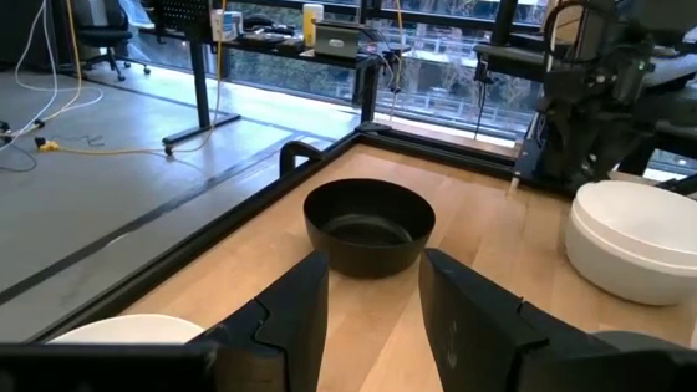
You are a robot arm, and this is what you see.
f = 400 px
The distance from the camera to the spot at pixel (46, 285) is 157 centimeters.
Of the spot at pixel (387, 286) and the spot at pixel (4, 217), the more distant from the viewpoint is the spot at pixel (4, 217).
Taking the spot at pixel (5, 159) as the reference, the spot at pixel (500, 130) is farther away by 73 centimeters.
Of the spot at pixel (29, 74) and the spot at pixel (458, 6), nearest the camera position is the spot at pixel (458, 6).
Measured point to point, the spot at pixel (46, 285) and the spot at pixel (4, 217) are 69 centimeters apart.
